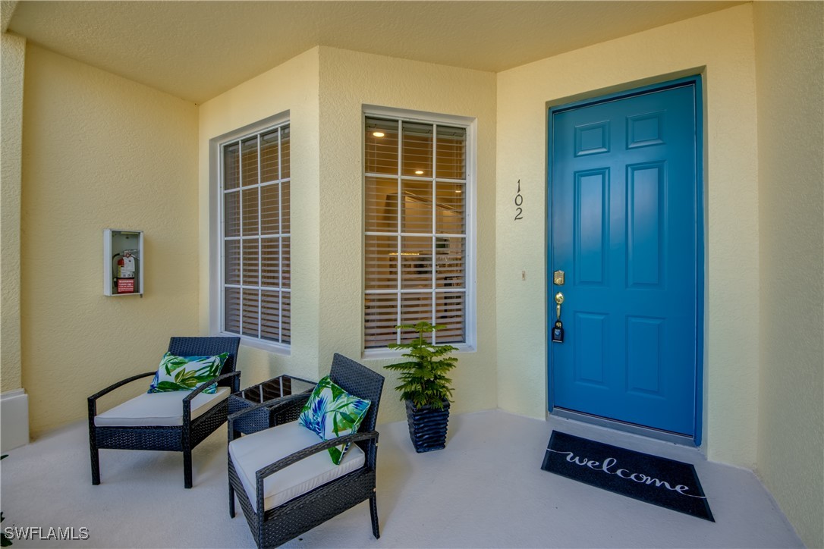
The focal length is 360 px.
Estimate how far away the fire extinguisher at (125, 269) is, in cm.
298.8
